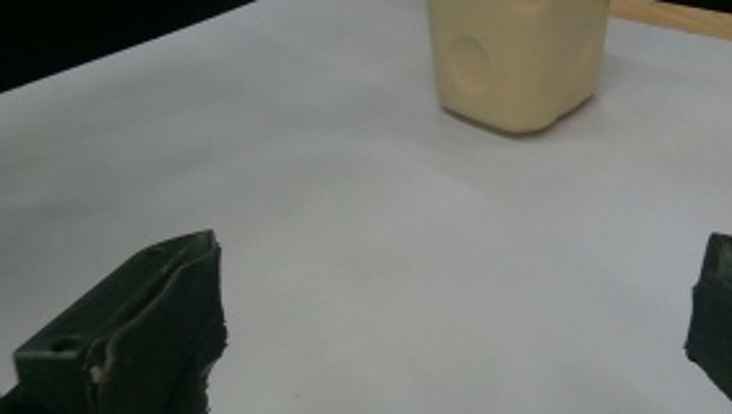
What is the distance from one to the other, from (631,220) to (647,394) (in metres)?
0.09

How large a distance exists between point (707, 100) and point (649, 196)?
105mm

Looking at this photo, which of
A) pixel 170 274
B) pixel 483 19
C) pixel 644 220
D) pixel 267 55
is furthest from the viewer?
pixel 267 55

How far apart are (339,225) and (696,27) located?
0.36m

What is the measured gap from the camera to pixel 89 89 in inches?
19.15

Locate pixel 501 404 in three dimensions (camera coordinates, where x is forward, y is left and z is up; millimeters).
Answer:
(193, -47, -69)

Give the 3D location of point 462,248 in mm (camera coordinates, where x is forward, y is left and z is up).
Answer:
(259, -45, -19)

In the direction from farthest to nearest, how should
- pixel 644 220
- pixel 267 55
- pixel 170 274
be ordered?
pixel 267 55
pixel 644 220
pixel 170 274

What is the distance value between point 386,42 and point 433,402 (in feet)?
1.11

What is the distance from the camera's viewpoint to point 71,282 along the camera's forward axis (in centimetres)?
28.7

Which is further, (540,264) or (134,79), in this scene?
(134,79)

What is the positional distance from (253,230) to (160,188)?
83 mm

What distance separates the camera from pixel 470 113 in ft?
1.10

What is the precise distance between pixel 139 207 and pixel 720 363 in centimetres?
31.2

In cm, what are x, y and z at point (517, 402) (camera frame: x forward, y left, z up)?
(19.2, -5.3, -6.8)

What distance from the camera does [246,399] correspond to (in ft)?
0.70

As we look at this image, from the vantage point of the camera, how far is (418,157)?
326 mm

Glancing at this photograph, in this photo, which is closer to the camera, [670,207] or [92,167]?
[670,207]

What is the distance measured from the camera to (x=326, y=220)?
0.29 m

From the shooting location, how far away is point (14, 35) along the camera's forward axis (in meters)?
0.68

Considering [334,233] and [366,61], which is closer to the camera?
[334,233]

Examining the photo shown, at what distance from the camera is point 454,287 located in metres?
0.24

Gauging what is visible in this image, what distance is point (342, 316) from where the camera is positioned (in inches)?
9.37
